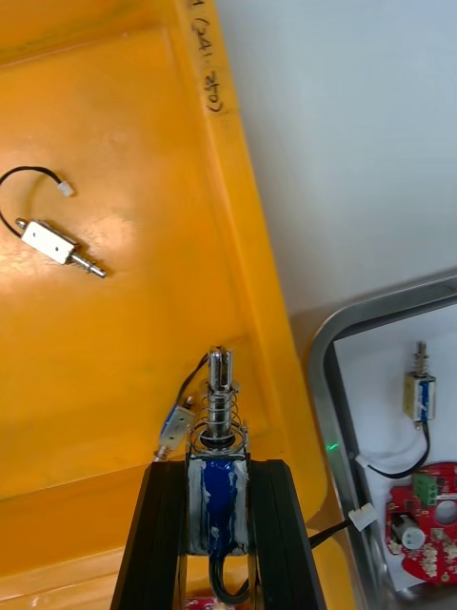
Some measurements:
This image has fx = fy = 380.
<question>is point (395, 518) further away than 500 millimeters from cam
(a) No
(b) Yes</question>
<answer>a</answer>
<question>Work out how far point (199, 470) is from the camera's viewpoint.
(a) 145 millimeters
(b) 92 millimeters</question>
<answer>b</answer>
<question>How do point (220, 144) and point (59, 273) compare, which is closer to the camera?
(a) point (59, 273)
(b) point (220, 144)</question>
<answer>b</answer>
<question>depth check: point (36, 348) vs point (326, 588), which is farther
(a) point (36, 348)
(b) point (326, 588)</question>
<answer>a</answer>
<question>Please determine how far apart point (36, 348) and point (395, 518) are.
(a) 280 millimeters
(b) 28 millimeters
(c) 61 millimeters
(d) 131 millimeters</question>
<answer>a</answer>
<question>the camera and point (267, 33) less than 500 millimeters apart?
(a) No
(b) Yes</question>
<answer>b</answer>
